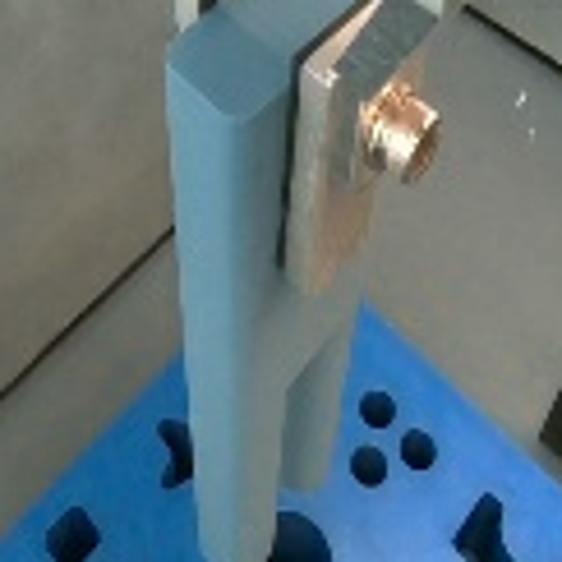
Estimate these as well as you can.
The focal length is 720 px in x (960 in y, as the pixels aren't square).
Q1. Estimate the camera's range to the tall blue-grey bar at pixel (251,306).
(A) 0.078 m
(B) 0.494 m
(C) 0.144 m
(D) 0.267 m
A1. C

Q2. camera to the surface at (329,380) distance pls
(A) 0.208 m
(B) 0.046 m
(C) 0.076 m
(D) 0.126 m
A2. A

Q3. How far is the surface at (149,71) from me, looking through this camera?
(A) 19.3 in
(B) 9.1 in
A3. A

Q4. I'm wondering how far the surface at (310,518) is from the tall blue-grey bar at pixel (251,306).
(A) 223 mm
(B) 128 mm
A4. A

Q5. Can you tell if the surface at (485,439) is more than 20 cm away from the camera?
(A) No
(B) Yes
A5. B

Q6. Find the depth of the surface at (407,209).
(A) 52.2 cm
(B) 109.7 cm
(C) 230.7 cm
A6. A

